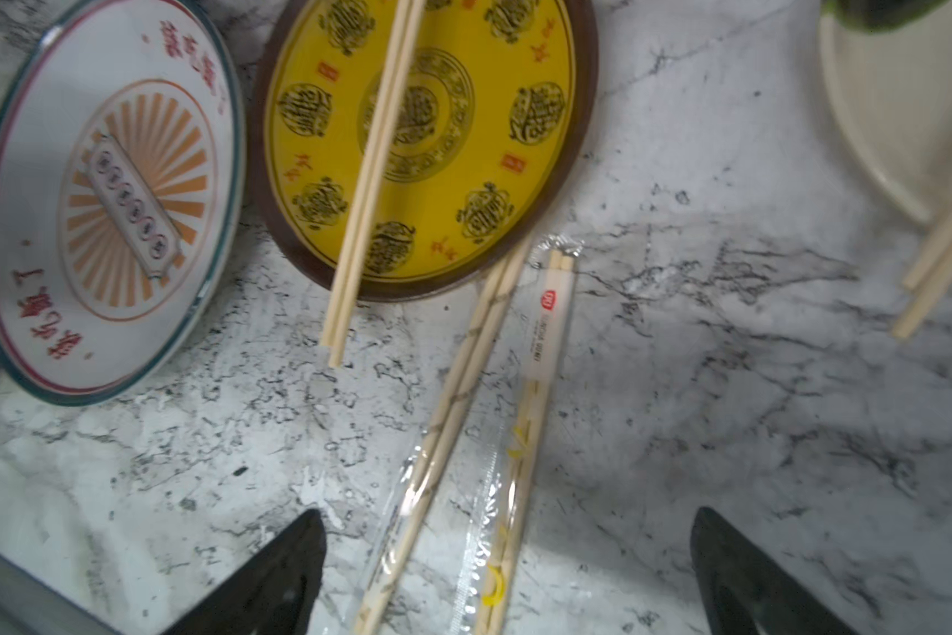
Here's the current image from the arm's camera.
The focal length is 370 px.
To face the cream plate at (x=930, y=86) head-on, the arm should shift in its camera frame up.
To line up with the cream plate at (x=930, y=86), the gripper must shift right.
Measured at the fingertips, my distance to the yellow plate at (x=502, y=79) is 15 centimeters.
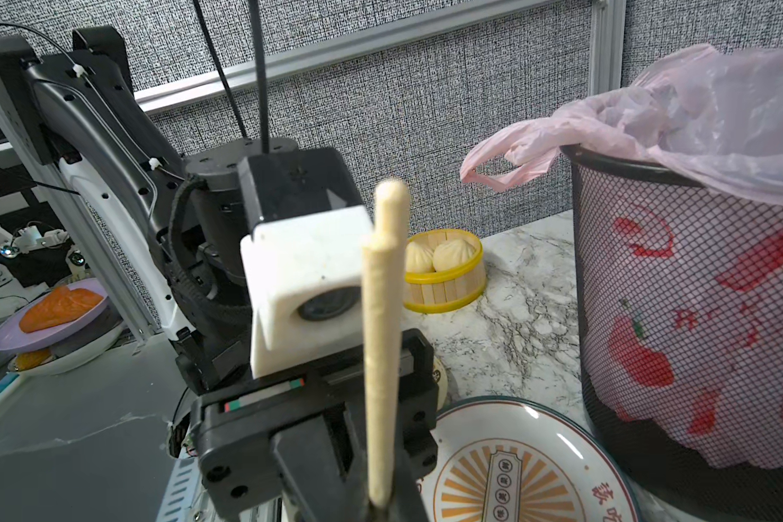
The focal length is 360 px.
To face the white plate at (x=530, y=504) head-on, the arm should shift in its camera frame down.
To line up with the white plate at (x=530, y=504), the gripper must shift right.
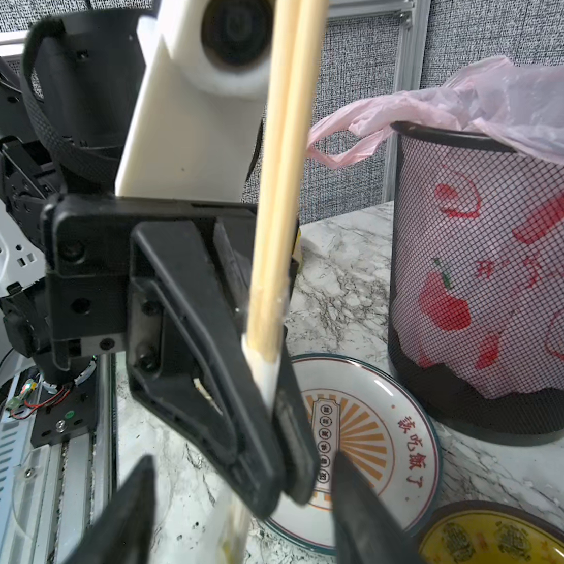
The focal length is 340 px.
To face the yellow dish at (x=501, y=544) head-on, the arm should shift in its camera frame down.
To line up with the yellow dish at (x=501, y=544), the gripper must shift right.
